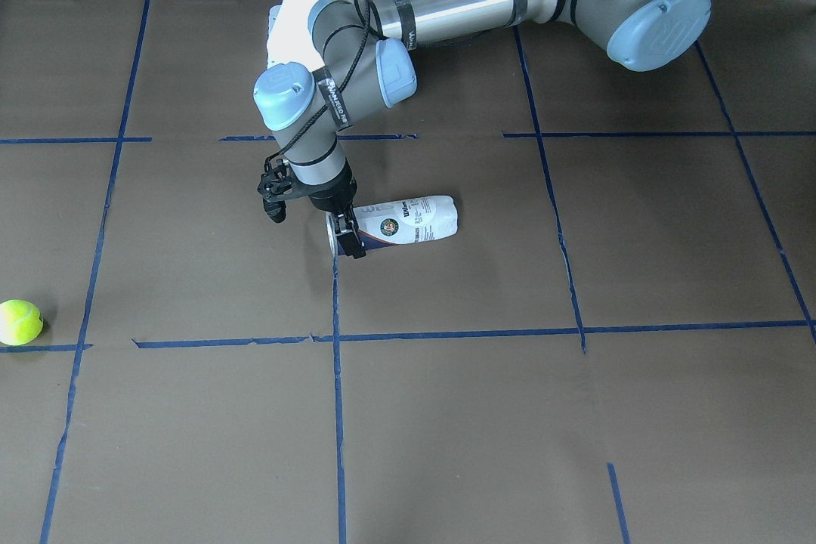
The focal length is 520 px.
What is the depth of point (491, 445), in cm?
77.7
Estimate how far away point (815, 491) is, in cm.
77.0
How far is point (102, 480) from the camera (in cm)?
73.3
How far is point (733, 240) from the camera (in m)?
0.936
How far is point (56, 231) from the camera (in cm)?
88.7
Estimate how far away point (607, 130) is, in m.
1.024
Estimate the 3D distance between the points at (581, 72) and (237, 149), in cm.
72.4
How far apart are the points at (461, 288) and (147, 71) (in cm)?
75.0
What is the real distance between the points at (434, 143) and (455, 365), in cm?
43.5
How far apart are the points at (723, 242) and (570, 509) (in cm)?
55.7
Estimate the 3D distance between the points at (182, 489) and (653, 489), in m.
0.676
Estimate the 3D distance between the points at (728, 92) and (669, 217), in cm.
35.5
